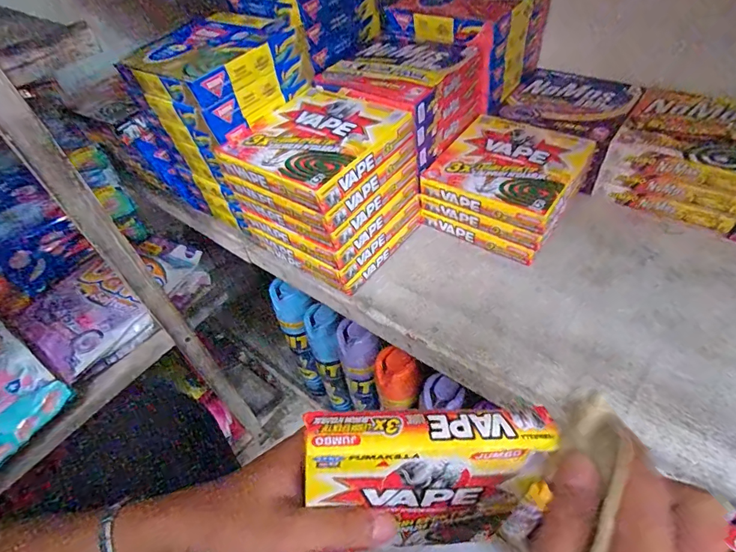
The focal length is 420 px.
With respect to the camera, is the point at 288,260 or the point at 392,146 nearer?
the point at 392,146

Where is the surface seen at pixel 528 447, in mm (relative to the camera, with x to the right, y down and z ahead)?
(83, 89, 217)

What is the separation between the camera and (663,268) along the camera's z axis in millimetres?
399

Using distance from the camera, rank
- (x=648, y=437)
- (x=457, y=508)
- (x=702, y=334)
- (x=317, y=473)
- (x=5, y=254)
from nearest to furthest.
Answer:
(x=317, y=473) < (x=457, y=508) < (x=648, y=437) < (x=702, y=334) < (x=5, y=254)

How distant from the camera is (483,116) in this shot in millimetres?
496

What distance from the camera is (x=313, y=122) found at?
0.393 metres

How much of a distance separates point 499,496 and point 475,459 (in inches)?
2.04

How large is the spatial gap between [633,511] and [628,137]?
1.264 feet

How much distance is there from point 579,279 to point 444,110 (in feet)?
0.716

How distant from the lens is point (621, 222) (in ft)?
1.443

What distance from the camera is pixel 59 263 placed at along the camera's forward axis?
577 millimetres

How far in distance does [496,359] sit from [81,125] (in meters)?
0.546

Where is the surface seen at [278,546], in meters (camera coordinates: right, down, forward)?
(-0.050, 0.152, 0.235)

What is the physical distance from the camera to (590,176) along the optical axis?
47.2cm

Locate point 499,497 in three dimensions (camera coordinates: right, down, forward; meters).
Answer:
(0.078, 0.133, 0.250)

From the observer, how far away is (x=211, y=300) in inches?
22.60

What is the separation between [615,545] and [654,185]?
0.386m

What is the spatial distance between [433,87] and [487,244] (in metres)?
0.166

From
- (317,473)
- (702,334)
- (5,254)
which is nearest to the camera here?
(317,473)

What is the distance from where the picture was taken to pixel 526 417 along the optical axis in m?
0.227

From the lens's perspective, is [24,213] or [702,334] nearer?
[702,334]

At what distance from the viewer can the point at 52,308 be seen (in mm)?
546

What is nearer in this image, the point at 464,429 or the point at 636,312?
the point at 464,429
